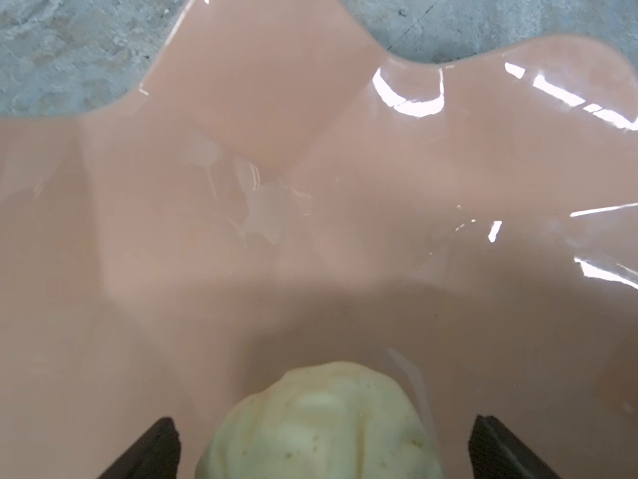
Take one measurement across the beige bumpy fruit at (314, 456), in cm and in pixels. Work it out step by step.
Physical span ≈ 5.8 cm
Edges: (202, 456), (437, 456)
Apparent span = 437 - 202 = 235 px
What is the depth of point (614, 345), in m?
0.107
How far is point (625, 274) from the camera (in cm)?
10.2
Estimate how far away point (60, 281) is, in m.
0.097
